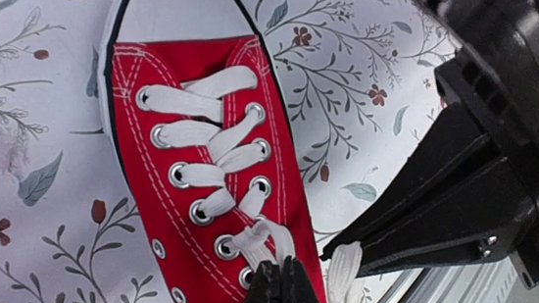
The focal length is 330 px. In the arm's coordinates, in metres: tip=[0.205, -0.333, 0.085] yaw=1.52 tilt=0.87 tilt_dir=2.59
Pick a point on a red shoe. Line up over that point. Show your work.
Red shoe: at (195, 121)
Going straight down, the gripper lands at: (248, 261)
Gap right in the image ≈ -0.020 m
Gap up in the image ≈ 0.053 m
Image right, in the arm's axes = (cos(yaw), sin(yaw)) = (cos(1.52), sin(1.52)) = (0.051, 0.999)
Image up, in the arm's axes = (-sin(yaw), cos(yaw)) = (-0.999, 0.051)
Move = gap right · image right + gap up · image up = -0.020 · (0.051, 0.999) + 0.053 · (-0.999, 0.051) = (-0.054, -0.017) m
New position = tip + move = (0.205, -0.333) + (-0.054, -0.017) = (0.151, -0.350) m
Distance to move = √((-0.054)² + (-0.017)²) = 0.057 m
Lined up to begin with (within 0.02 m)? 0.057 ≥ 0.02, so no
